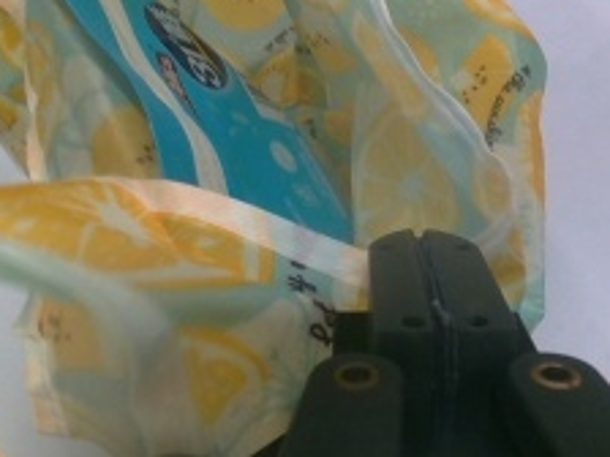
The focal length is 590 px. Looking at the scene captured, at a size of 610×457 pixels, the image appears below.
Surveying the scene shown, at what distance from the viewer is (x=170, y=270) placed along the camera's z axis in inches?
3.62

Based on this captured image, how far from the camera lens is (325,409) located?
0.216 ft

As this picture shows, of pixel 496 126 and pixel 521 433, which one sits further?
pixel 496 126

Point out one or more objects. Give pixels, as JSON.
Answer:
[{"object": "blue packet", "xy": [200, 82]}]

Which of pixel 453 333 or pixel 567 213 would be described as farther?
pixel 567 213

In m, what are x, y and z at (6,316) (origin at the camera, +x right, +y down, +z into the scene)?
(-0.185, 0.056, 0.387)

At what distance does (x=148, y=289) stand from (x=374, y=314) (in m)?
0.034

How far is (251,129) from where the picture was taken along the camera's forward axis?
0.188 metres

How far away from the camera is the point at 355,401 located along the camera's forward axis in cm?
6.7

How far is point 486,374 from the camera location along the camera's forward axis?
79mm

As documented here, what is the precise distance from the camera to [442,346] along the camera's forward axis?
8.2 centimetres

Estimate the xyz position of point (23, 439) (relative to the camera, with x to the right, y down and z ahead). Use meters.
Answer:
(-0.168, 0.127, 0.369)

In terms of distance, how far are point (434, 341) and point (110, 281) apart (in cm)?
4.8

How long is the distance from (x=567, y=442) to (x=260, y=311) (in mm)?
53

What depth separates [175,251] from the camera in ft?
0.304

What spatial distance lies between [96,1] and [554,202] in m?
0.296

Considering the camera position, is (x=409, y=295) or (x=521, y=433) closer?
(x=521, y=433)

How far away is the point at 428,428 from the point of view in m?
0.080
